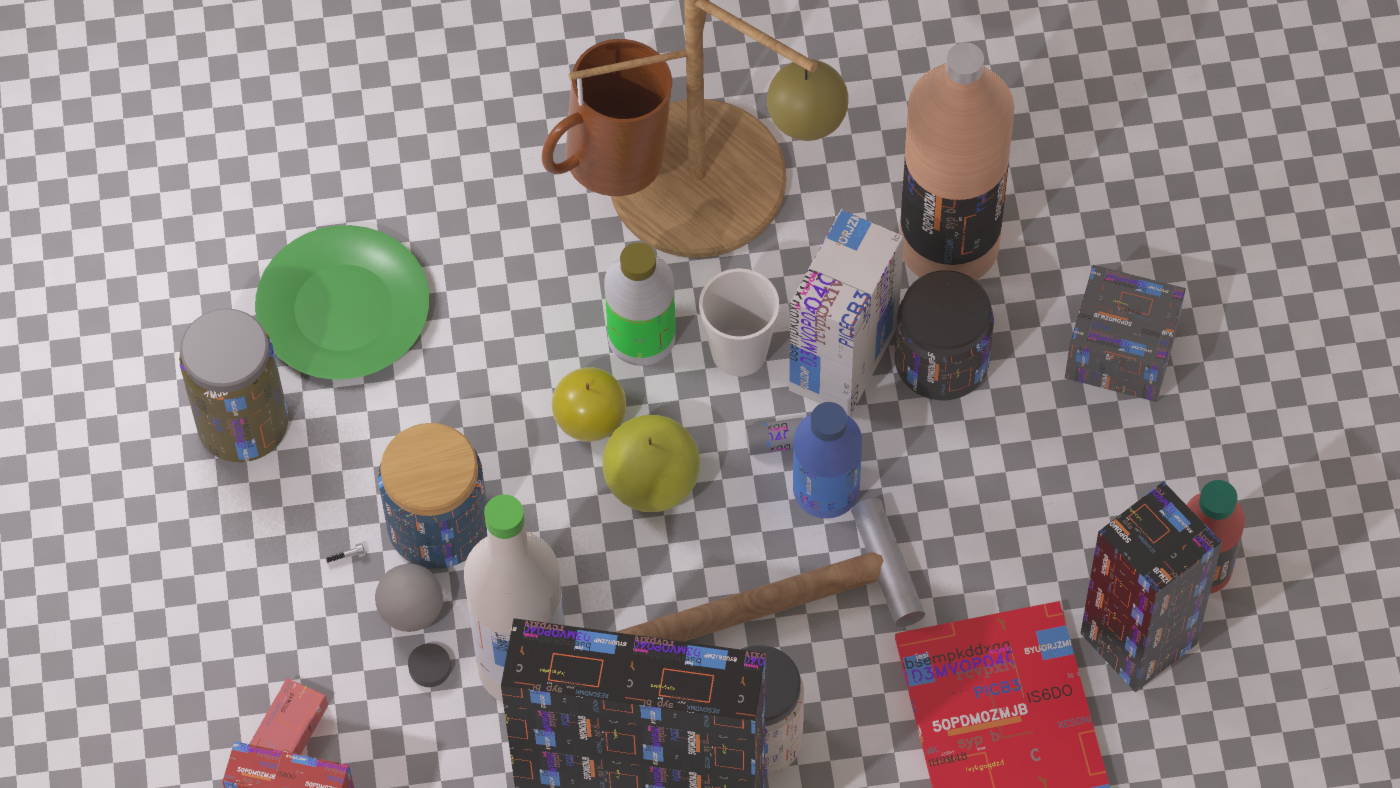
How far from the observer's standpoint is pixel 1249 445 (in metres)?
3.596

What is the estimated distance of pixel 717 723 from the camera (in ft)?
10.450

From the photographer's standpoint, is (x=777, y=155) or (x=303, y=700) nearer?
(x=303, y=700)

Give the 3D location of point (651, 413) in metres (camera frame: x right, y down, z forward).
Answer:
(-0.042, 0.017, 3.616)

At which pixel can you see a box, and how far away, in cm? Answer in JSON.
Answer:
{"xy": [1149, 586], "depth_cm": 331.6}

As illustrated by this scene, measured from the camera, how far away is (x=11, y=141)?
3.743 metres

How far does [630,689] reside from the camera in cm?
318.1

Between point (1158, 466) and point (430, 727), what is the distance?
65.8cm

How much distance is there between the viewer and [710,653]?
319.3 cm

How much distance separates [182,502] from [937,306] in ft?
2.174

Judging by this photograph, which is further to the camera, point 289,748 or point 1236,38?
point 1236,38

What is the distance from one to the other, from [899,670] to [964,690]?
59 mm

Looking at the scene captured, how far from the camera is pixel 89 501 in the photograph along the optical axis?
358.4cm

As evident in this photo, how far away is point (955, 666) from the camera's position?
3495 mm

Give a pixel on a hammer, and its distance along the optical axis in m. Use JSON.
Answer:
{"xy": [807, 587], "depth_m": 3.514}

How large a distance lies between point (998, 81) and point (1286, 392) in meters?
0.395

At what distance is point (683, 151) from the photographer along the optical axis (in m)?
3.715

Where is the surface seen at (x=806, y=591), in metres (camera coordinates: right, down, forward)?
(0.089, 0.165, 3.514)
